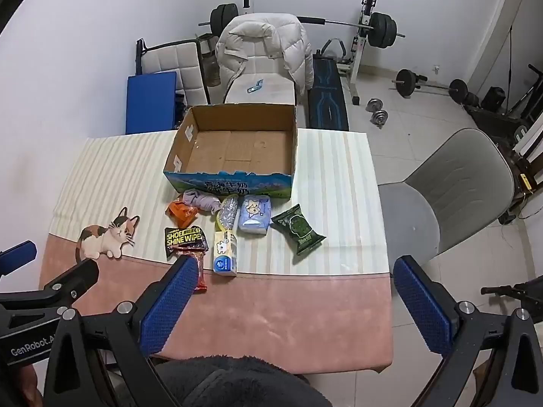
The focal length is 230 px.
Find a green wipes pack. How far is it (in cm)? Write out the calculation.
Pixel: (299, 234)
Edge pixels: (285, 211), (312, 247)
Span in the image = sqrt((312 - 285)^2 + (247 - 211)^2) = 45 px
True span ≈ 11.2 cm
Distance = focal length * true span / span in the image = 230 * 11.2 / 45 = 57.2 cm
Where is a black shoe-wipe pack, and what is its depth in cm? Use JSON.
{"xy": [185, 238], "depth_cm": 52.5}
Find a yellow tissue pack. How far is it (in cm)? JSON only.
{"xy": [225, 252], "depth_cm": 48.0}
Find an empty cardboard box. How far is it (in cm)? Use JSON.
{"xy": [237, 148], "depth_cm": 69.3}
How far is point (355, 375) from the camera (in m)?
0.88
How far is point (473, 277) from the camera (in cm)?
116.6
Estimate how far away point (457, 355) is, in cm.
4.5
